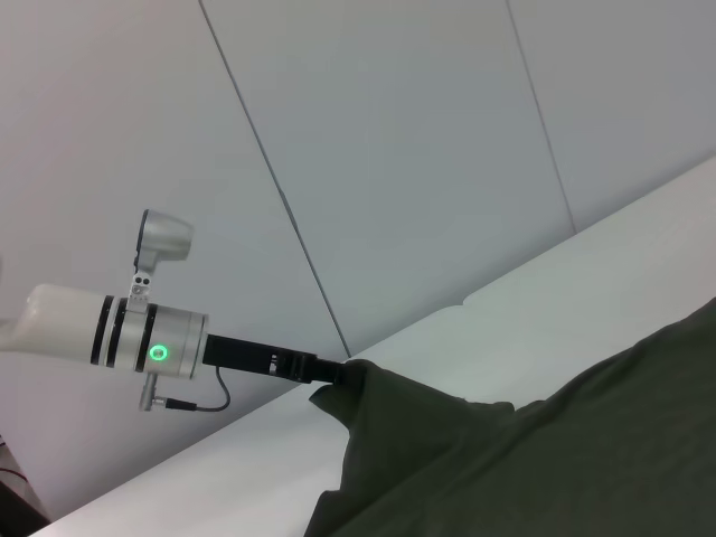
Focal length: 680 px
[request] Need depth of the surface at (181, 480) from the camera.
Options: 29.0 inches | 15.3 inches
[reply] 29.0 inches
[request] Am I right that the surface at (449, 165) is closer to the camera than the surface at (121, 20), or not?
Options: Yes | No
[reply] No
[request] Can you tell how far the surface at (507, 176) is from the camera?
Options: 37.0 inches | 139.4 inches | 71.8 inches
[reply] 37.0 inches
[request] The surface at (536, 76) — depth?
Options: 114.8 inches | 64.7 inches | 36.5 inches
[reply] 36.5 inches
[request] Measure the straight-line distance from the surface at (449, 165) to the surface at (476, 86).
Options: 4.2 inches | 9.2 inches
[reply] 4.2 inches
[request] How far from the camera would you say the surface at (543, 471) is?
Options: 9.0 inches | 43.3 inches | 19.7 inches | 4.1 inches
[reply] 19.7 inches
